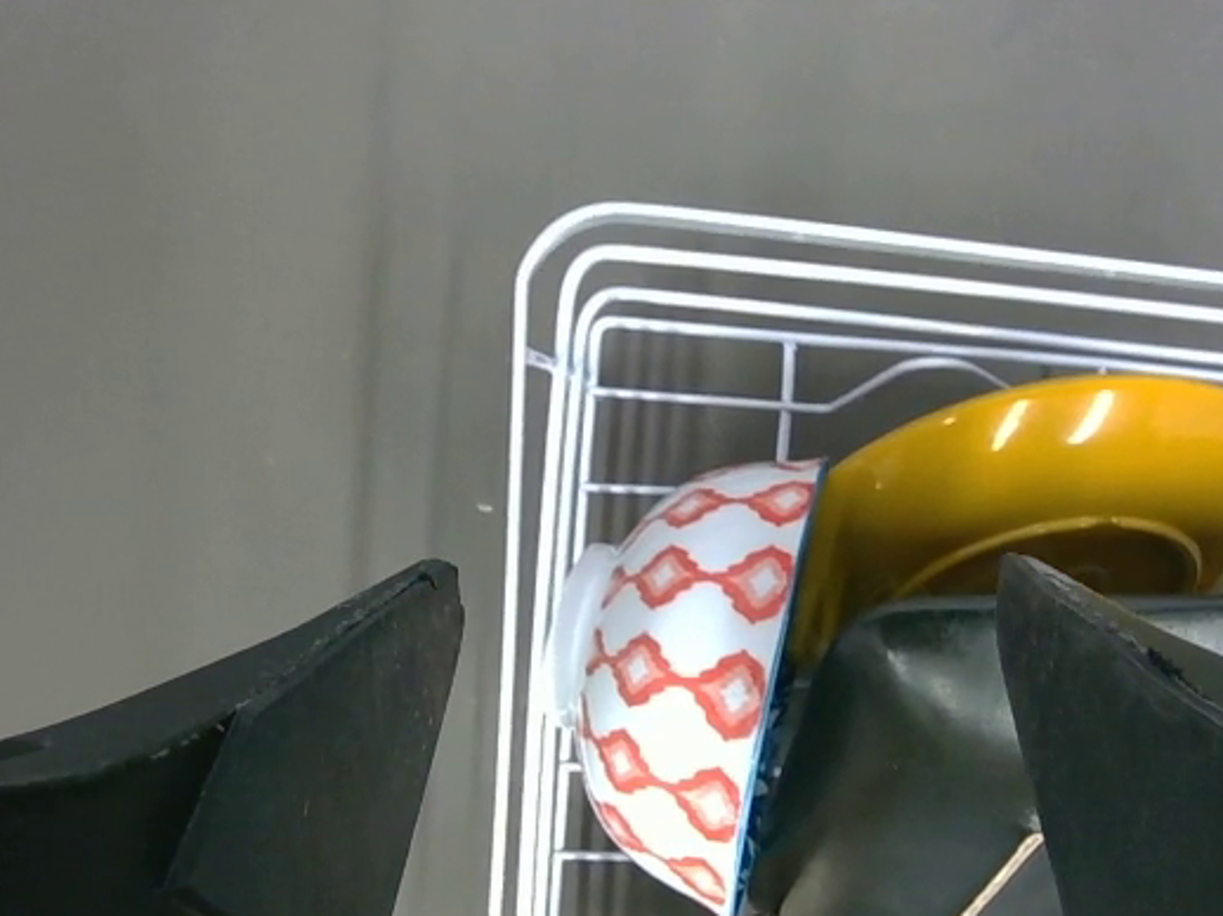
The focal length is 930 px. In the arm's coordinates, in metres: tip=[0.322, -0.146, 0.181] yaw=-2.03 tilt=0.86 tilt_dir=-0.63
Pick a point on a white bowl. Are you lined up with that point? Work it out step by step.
White bowl: pixel (671, 624)
Going straight down, the gripper lands at: (680, 544)
Offset right in the picture ≈ -0.003 m
Offset up in the picture ≈ -0.016 m
Picture right, in the arm's axes = (cos(yaw), sin(yaw)) = (cos(-2.03), sin(-2.03)) = (-0.443, -0.896)
Picture up, in the arm's axes = (-sin(yaw), cos(yaw)) = (0.896, -0.443)
Move = offset right × picture right + offset up × picture up = -0.003 × (-0.443, -0.896) + (-0.016) × (0.896, -0.443) = (-0.013, 0.010) m
Goal = tip + move = (0.322, -0.146) + (-0.013, 0.010) = (0.309, -0.136) m
Distance to move = √((-0.013)² + 0.010²) = 0.016 m
Lined up (within 0.02 m)? 0.016 < 0.02, so yes
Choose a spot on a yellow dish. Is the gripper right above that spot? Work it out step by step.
Yellow dish: pixel (1148, 485)
Going straight down, the gripper lands at: (680, 544)
Offset right in the picture ≈ 0.111 m
Offset up in the picture ≈ 0.011 m
Picture right, in the arm's axes = (cos(yaw), sin(yaw)) = (cos(-2.03), sin(-2.03)) = (-0.443, -0.896)
Picture up, in the arm's axes = (-sin(yaw), cos(yaw)) = (0.896, -0.443)
Move = offset right × picture right + offset up × picture up = 0.111 × (-0.443, -0.896) + 0.011 × (0.896, -0.443) = (-0.039, -0.104) m
Goal = tip + move = (0.322, -0.146) + (-0.039, -0.104) = (0.283, -0.250) m
Distance to move = √((-0.039)² + (-0.104)²) = 0.111 m
Lined up (within 0.02 m)? 0.111 ≥ 0.02, so no
